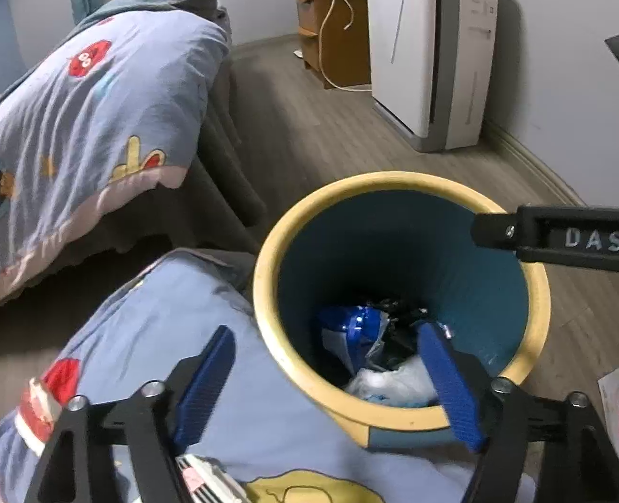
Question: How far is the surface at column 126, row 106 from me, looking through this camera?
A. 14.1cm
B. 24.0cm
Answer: B. 24.0cm

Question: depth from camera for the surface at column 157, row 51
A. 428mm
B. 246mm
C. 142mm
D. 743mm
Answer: B. 246mm

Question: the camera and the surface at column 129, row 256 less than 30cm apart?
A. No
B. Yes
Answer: A. No

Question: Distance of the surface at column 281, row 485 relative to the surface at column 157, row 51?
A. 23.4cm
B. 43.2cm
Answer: B. 43.2cm

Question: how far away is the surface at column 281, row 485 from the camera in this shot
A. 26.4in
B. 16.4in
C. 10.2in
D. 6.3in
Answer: D. 6.3in

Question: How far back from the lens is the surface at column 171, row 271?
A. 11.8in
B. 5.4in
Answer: A. 11.8in

